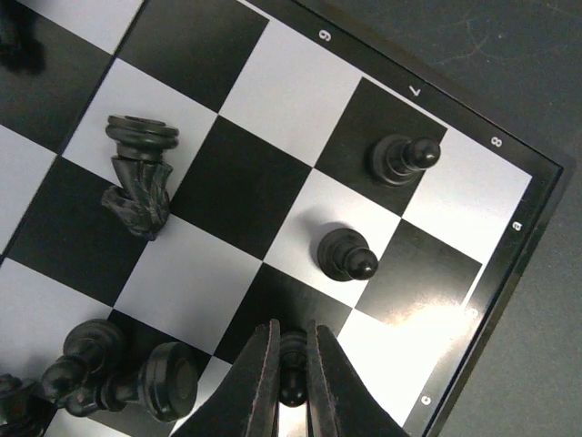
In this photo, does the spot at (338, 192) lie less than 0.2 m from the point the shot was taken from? Yep.
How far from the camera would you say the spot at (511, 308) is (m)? Approximately 0.133 m.
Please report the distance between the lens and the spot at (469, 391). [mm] Approximately 133 mm.
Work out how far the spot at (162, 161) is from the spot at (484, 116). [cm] Approximately 9.8 cm.
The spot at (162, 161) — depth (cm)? Approximately 9.4 cm.
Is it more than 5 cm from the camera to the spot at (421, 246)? Yep.
